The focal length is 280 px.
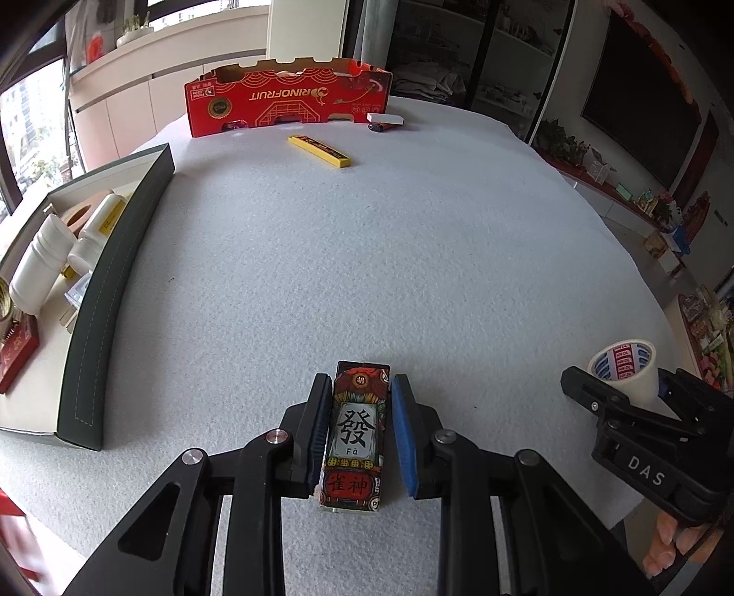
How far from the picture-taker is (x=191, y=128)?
0.283 metres

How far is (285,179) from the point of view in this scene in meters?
0.231

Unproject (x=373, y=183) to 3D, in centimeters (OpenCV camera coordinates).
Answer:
(1.3, -12.0, 24.2)

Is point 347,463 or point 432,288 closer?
point 347,463

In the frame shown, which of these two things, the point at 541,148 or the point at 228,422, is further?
the point at 541,148

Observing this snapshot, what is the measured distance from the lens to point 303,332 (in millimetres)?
145

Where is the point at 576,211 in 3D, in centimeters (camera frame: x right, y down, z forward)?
(32.6, -15.3, 31.1)

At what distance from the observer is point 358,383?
11.5 centimetres

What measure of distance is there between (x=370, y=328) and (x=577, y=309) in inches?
7.14

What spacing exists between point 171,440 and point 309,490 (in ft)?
0.276

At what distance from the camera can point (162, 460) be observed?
9.4cm

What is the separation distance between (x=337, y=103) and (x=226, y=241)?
0.966ft

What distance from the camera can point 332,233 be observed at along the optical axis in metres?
0.193

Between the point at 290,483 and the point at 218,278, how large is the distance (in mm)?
134

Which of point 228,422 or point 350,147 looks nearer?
point 228,422

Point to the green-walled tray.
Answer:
(114,293)

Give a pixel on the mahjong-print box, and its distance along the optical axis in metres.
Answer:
(355, 435), 0.102 metres

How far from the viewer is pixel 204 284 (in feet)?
0.506

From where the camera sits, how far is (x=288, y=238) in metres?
0.185
